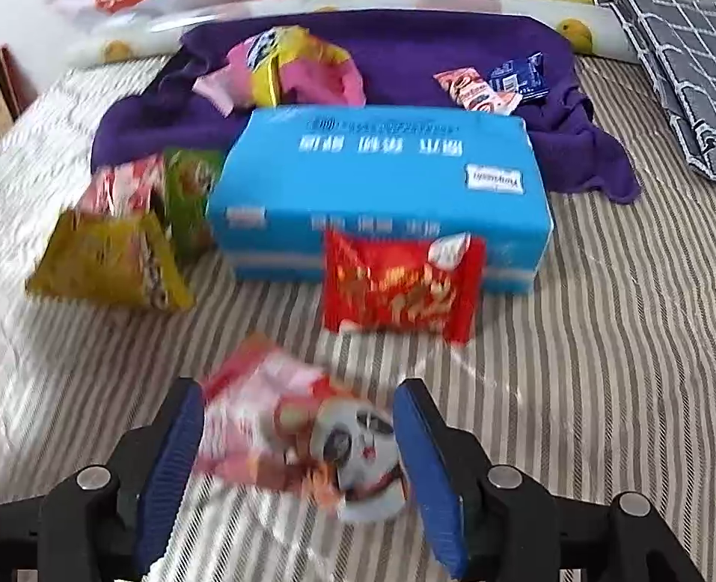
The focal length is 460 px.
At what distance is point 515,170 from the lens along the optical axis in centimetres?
19.8

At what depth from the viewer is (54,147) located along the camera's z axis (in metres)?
0.355

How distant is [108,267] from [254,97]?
0.164 meters

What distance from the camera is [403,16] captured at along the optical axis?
0.374 meters

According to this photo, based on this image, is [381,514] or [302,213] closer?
[381,514]

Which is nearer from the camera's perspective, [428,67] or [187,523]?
[187,523]

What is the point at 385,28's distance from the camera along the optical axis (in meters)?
0.381

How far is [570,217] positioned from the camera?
0.258m

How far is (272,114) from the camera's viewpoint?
0.235 meters

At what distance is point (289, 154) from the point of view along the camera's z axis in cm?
21.0

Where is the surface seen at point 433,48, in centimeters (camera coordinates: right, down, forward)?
(7.5, -22.0, 37.8)

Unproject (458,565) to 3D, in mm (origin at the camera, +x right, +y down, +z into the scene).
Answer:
(18, 45, 66)

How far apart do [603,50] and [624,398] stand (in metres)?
0.360

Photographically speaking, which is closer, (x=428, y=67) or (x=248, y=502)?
(x=248, y=502)

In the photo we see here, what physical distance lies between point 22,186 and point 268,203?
0.292 m

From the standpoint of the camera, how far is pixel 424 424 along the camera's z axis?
9.7 cm

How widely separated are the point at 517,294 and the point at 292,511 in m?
0.148

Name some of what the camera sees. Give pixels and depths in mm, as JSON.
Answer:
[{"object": "blue tissue pack", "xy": [381, 194], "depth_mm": 193}]
